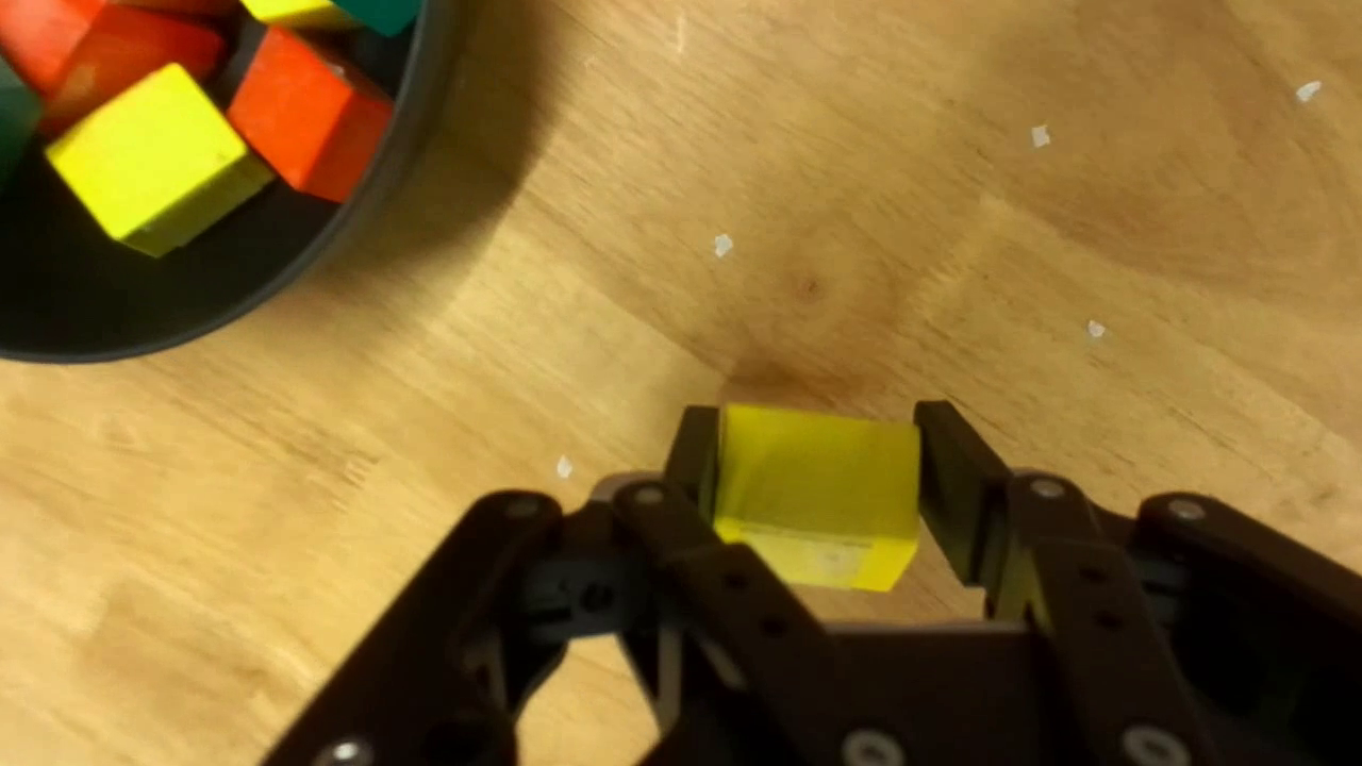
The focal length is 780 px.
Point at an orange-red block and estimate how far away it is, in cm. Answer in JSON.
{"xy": [310, 118], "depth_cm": 17.9}
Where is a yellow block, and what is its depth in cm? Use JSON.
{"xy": [825, 480], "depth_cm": 15.8}
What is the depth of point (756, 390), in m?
0.215
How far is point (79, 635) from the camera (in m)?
0.256
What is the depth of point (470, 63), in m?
0.201
